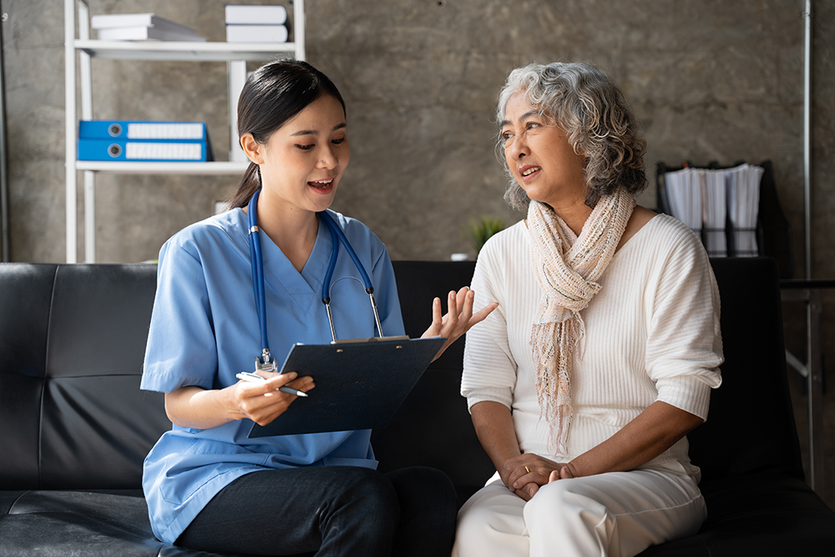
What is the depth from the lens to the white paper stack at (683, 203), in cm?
293.6
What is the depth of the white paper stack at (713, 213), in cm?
292.0
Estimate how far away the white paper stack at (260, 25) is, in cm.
276.2
